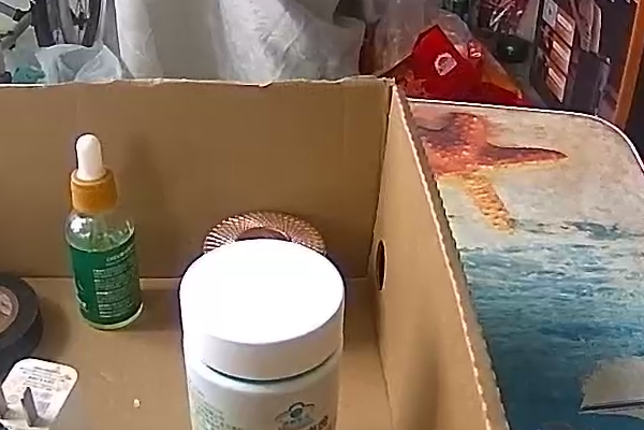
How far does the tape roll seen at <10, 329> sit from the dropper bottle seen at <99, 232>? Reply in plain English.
The distance separating the dropper bottle seen at <99, 232> and the tape roll seen at <10, 329> is roughly 6.6 centimeters.

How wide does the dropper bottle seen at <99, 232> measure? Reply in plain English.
The real width of the dropper bottle seen at <99, 232> is roughly 3.3 centimeters.

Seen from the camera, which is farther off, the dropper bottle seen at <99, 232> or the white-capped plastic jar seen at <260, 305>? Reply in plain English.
Of the dropper bottle seen at <99, 232> and the white-capped plastic jar seen at <260, 305>, the one farther from the camera is the dropper bottle.

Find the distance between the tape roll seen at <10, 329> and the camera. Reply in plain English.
The z-distance from the camera to the tape roll seen at <10, 329> is 37.3 centimeters.

